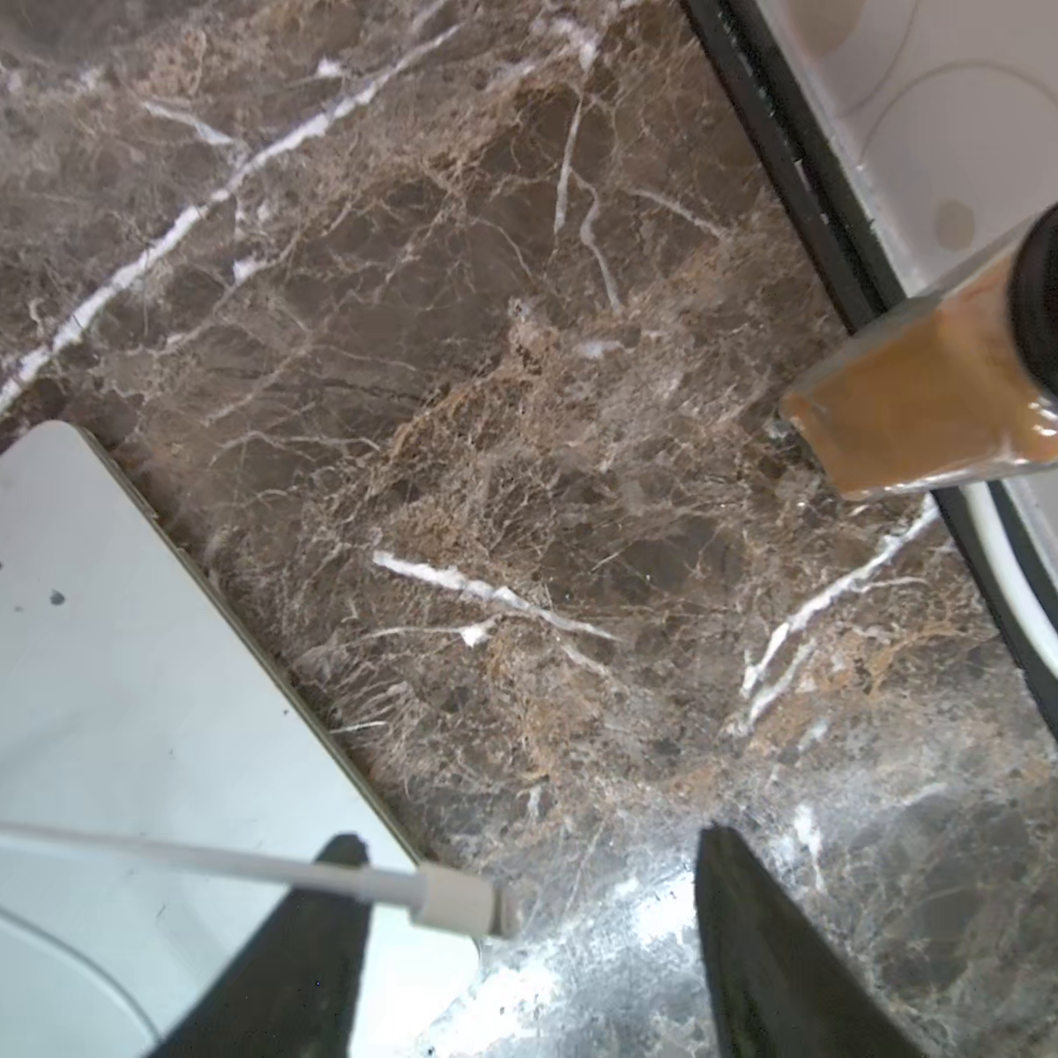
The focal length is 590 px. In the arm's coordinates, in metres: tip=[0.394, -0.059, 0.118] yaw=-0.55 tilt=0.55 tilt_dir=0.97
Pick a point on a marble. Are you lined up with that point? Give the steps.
Marble: at (391, 262)
Where the gripper would land: (526, 714)
Error right in the picture ≈ -0.048 m
Error up in the picture ≈ 0.143 m
Picture right, in the arm's axes = (cos(yaw), sin(yaw)) = (cos(-0.55), sin(-0.55)) = (0.853, -0.523)
Picture up, in the arm's axes = (-sin(yaw), cos(yaw)) = (0.523, 0.853)
Move = error right × picture right + error up × picture up = -0.048 × (0.853, -0.523) + 0.143 × (0.523, 0.853) = (0.034, 0.147) m
Goal = tip + move = (0.394, -0.059) + (0.034, 0.147) = (0.428, 0.088) m
Distance to move = √(0.034² + 0.147²) = 0.151 m
Lined up (within 0.02 m)? 0.151 ≥ 0.02, so no
